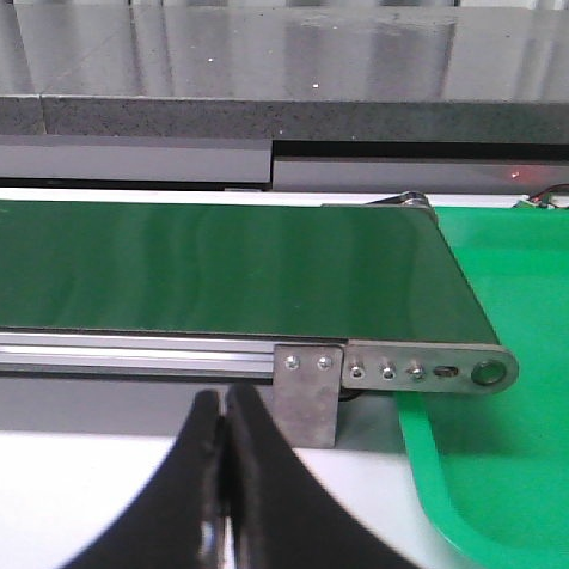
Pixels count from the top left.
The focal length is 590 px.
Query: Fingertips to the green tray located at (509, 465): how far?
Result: The fingertips are 24.7 cm from the green tray located at (509, 465).
